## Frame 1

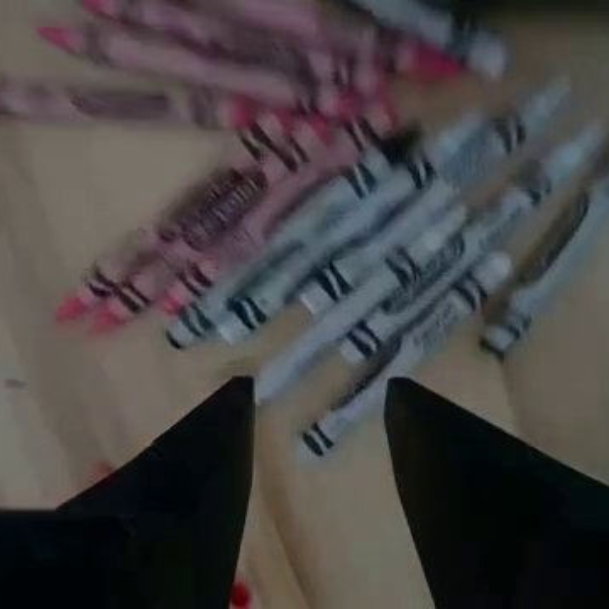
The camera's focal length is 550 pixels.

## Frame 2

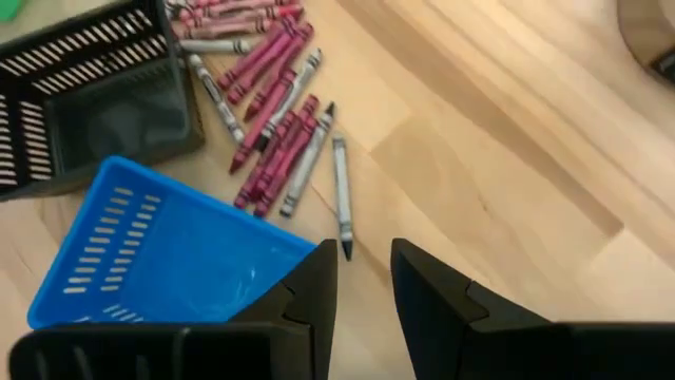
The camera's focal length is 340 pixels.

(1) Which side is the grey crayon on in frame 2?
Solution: left
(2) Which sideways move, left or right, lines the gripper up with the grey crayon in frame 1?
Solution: right
